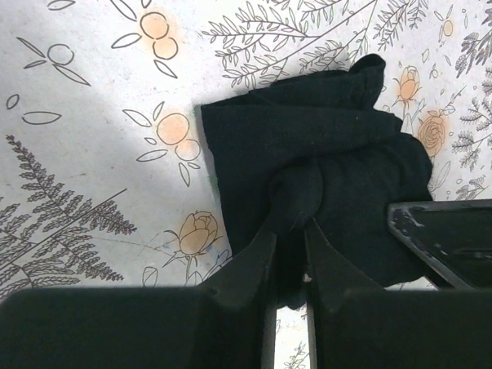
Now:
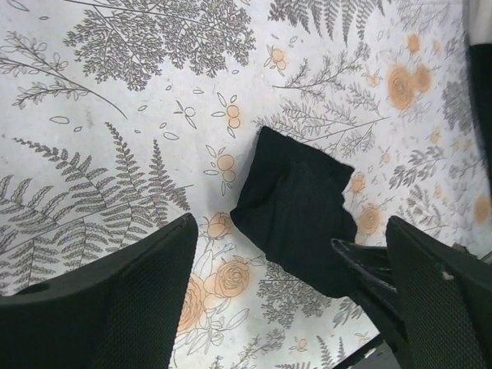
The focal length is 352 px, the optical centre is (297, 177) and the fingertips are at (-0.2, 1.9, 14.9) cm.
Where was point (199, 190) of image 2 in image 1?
[141, 193]
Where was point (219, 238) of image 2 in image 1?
[203, 252]
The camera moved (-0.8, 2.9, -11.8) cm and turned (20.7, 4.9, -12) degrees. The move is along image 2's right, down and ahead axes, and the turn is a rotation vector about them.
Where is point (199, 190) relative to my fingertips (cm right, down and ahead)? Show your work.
Same point in image 1: (141, 193)
Lens distortion: small
Without the rotation = (141, 193) rotated by (-20.7, -4.9, 12) degrees = (77, 290)
Disparity in x = 77 - 199 = -122 px
Pixels from centre = 77 - 297 = -220 px
Depth = (focal length * move right - pixels from centre * move ahead) / disparity = (352 * (-0.8) - (-220) * (-11.8)) / (-122) = (-281.6 - 2596) / (-122) = -2877.6 / (-122) = 23.6 cm
Right of the camera = (x - centre x) * depth / focal length = (199 - 297) * 23.6 / 352 = -6.6 cm
Down from the camera = (y - centre y) * depth / focal length = (190 - 177) * 23.6 / 352 = 0.9 cm
From the fingertips = (right, down, depth) - fingertips = (-6.6, 0.9, 23.6) - (-0.2, 1.9, 14.9) = (-6.4, -1.0, 8.7) cm
Between the fingers? no
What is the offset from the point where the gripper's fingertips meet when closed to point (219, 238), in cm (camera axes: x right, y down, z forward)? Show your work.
Same point in image 1: (203, 252)
Lens distortion: small
Without the rotation = (203, 252) rotated by (-20.7, -4.9, 12) degrees = (121, 377)
Disparity in y = 377 - 238 = 139 px
Pixels from centre = 377 - 177 = 200 px
Depth = (focal length * move down - pixels from centre * move ahead) / disparity = (352 * 2.9 - 200 * (-11.8)) / 139 = (1020.8 - (-2360)) / 139 = 3380.8 / 139 = 24.3 cm
Right of the camera = (x - centre x) * depth / focal length = (219 - 297) * 24.3 / 352 = -5.4 cm
Down from the camera = (y - centre y) * depth / focal length = (238 - 177) * 24.3 / 352 = 4.2 cm
From the fingertips = (right, down, depth) - fingertips = (-5.4, 4.2, 24.3) - (-0.2, 1.9, 14.9) = (-5.2, 2.3, 9.4) cm
Between the fingers? no
